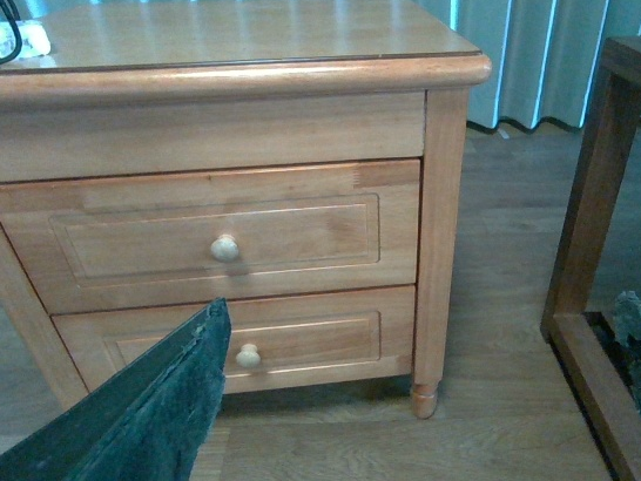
Query: If the two vertical halves of the frame changed places, would the part of the drawer @ x=108, y=243 be found to the right of the centre line?
Result: Yes
Query: Swinging the camera to the right, is the drawer @ x=108, y=243 lost from view earlier or later than the middle of the current shot?
Result: Earlier
